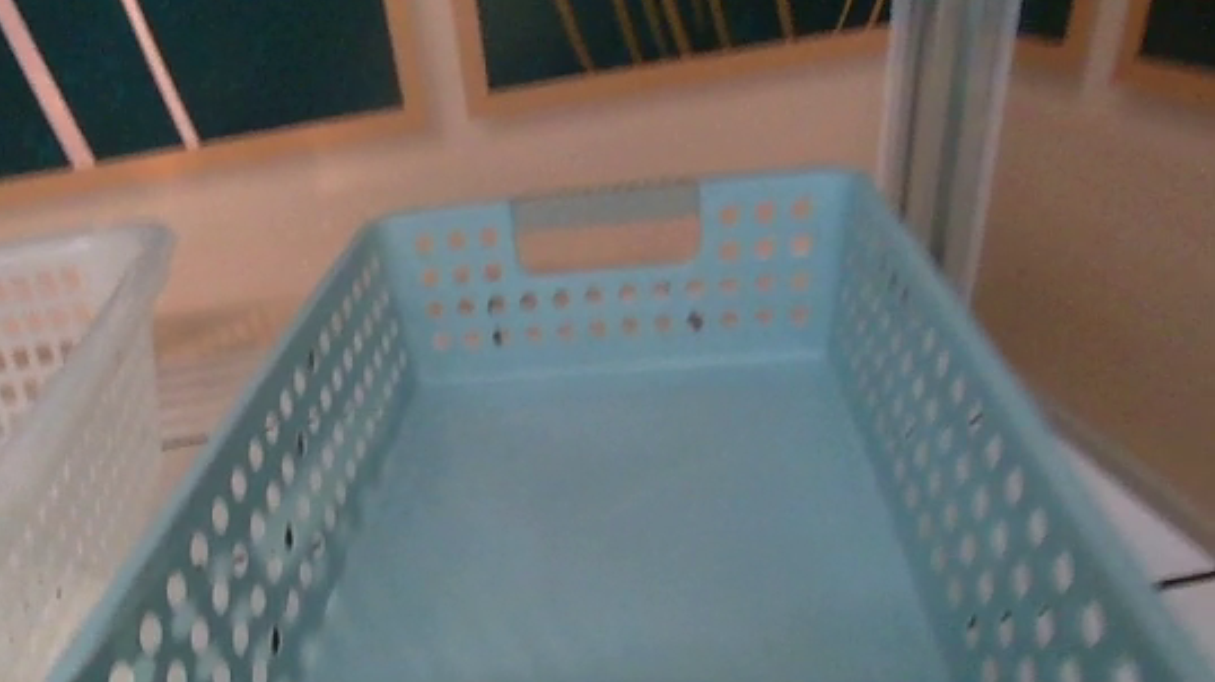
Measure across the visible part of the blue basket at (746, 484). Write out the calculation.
True span: about 20.6 cm
Edges: (153, 529), (1137, 570)
Span in pixels = sqrt((1137 - 153)^2 + (570 - 529)^2) = 985 px
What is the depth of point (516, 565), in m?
0.305
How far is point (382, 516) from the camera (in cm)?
33.8
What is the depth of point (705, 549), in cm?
29.9
